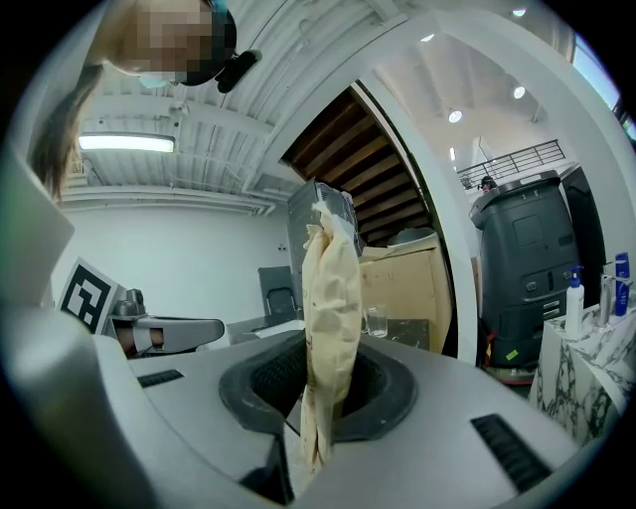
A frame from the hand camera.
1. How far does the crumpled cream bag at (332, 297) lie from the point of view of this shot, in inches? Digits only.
2.9
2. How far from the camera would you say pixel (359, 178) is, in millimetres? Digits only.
1881
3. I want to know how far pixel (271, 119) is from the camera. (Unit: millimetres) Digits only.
1351
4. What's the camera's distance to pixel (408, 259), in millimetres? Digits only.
494
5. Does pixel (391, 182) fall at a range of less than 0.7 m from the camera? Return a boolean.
False
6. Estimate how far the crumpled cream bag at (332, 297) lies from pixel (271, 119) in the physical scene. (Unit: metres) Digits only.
2.121
